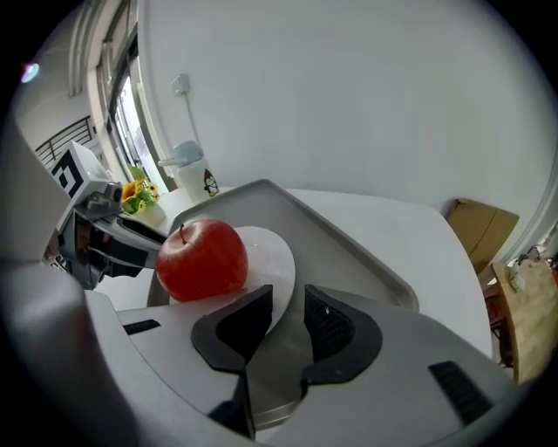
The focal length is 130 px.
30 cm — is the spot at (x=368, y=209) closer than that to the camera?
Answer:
yes
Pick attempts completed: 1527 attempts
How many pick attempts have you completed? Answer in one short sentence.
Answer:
I have completed 1527 pick attempts.
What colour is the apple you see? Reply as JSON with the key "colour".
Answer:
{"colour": "red"}
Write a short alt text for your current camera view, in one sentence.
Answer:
A wrist camera view of a red apple beside a robot gripper, over a plate and a grey tray on a white table.
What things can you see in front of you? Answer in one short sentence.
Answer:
I can see an apple, a white plate, a grey tray, a white table, yellow flowers, a cardboard box and another robot gripper.
